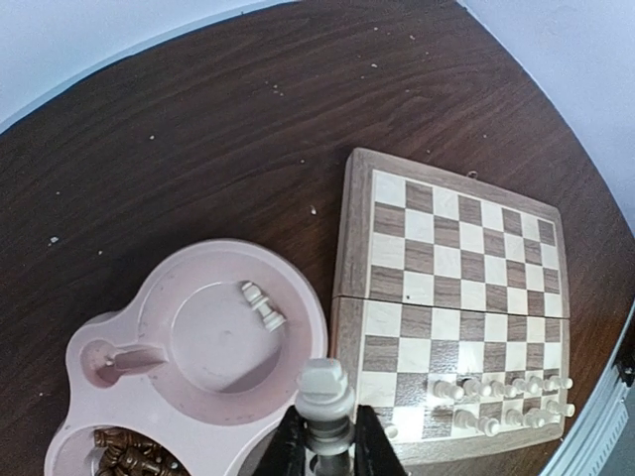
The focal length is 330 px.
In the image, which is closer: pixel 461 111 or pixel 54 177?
pixel 54 177

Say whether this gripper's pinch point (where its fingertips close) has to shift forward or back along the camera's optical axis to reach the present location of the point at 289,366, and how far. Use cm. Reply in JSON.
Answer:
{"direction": "forward", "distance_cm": 14.5}

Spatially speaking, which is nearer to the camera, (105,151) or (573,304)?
(105,151)

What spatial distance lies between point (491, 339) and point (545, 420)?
11.9cm

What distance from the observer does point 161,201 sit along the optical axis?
27.6 cm

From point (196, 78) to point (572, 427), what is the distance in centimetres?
63.3

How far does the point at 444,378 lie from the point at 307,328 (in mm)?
136

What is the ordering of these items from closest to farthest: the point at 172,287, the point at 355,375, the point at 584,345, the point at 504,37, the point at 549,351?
the point at 172,287 < the point at 355,375 < the point at 549,351 < the point at 584,345 < the point at 504,37

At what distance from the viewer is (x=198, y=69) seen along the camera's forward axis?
32.4cm

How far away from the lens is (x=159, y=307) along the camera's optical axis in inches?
8.67

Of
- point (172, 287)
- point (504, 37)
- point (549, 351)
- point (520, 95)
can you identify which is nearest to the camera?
point (172, 287)

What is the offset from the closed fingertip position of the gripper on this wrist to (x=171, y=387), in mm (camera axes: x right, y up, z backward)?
(-112, -46, -113)

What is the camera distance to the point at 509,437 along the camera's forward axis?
0.875 ft

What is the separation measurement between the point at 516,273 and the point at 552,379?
0.423ft

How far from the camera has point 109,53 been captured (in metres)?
0.302

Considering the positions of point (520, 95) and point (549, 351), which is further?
point (520, 95)

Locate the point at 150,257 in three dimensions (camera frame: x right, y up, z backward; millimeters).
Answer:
(-152, -8, -262)

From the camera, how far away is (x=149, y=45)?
32.0 centimetres

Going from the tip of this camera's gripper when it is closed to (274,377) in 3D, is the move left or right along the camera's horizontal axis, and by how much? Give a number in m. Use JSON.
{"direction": "left", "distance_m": 0.042}

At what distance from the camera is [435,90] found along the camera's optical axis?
39.6 centimetres

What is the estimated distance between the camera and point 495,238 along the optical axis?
0.322 m

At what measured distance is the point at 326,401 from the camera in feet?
0.264

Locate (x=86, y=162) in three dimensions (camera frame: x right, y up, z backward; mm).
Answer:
(-239, 85, -267)

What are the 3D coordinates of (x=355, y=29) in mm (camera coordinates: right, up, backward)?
(40, 306, -399)

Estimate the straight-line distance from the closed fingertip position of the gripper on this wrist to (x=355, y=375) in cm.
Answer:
16.7

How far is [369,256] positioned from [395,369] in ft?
0.321

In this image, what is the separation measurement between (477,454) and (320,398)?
277 millimetres
